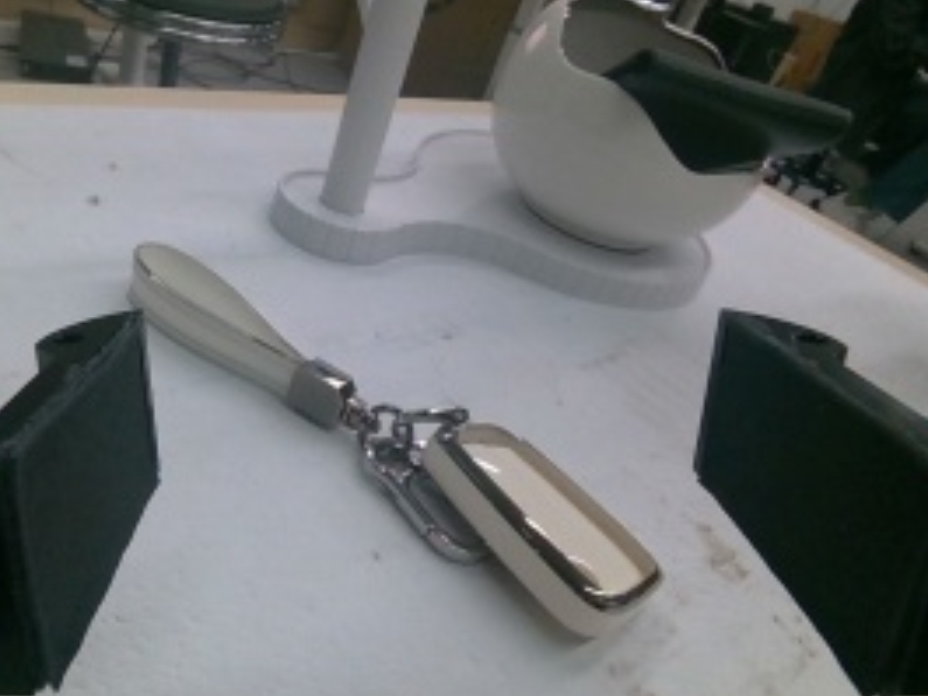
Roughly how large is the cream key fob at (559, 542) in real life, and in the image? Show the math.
Physical span: about 6.6 cm
Endpoints: (443, 427), (627, 610)
Span in the image = sqrt((627 - 443)^2 + (610 - 427)^2) = 260 px
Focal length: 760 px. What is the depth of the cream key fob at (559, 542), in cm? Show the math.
Depth = focal length * physical span / span in the image = 760 * 6.6 / 260 = 19.3 cm
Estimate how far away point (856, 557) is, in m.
0.08
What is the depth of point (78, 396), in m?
0.08
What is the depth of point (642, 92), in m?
0.30
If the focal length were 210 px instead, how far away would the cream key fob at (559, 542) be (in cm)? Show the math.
Depth = focal length * physical span / span in the image = 210 * 6.6 / 260 = 5.3 cm
